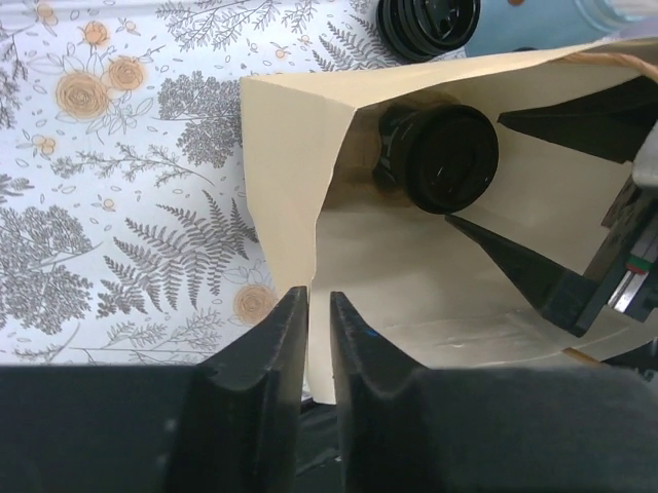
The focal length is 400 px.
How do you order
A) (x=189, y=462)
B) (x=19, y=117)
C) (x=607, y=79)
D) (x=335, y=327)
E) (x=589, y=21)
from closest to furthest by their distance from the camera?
(x=189, y=462), (x=335, y=327), (x=607, y=79), (x=19, y=117), (x=589, y=21)

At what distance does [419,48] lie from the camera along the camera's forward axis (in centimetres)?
40.7

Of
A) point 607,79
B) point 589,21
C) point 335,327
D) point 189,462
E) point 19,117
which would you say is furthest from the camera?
point 589,21

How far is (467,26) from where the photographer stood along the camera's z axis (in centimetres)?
40.6

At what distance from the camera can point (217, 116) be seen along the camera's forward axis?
38.3cm

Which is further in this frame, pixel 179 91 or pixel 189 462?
pixel 179 91

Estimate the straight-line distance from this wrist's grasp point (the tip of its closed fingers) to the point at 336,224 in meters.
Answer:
0.199

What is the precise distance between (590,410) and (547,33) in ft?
1.613

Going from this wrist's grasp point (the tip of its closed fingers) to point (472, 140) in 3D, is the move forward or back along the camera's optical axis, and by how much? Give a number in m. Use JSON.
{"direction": "forward", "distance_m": 0.128}

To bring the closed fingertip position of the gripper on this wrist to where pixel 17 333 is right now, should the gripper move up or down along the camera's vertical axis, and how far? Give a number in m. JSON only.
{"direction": "down", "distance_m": 0.050}

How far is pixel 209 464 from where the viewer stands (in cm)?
3.0

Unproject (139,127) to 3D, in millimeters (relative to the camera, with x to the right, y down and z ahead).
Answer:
(-162, -109, 358)

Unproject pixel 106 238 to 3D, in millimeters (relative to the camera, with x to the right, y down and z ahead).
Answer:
(-187, -10, 349)

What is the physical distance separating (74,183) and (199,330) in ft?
0.552

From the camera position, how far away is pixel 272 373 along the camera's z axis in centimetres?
7.3

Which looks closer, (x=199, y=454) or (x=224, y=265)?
(x=199, y=454)

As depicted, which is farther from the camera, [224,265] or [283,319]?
[224,265]

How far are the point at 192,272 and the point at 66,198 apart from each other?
12.2 cm

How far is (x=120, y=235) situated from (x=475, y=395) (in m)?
0.374

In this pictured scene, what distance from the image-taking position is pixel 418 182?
0.943ft

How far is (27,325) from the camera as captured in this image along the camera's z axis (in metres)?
0.329

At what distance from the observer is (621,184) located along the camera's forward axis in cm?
22.2

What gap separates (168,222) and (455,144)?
255 mm

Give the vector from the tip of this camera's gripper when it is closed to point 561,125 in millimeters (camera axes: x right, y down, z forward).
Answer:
(133, -86, 69)

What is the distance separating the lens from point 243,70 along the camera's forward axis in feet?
1.282

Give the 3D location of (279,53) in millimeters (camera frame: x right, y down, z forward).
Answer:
(-42, -198, 405)

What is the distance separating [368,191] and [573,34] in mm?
265
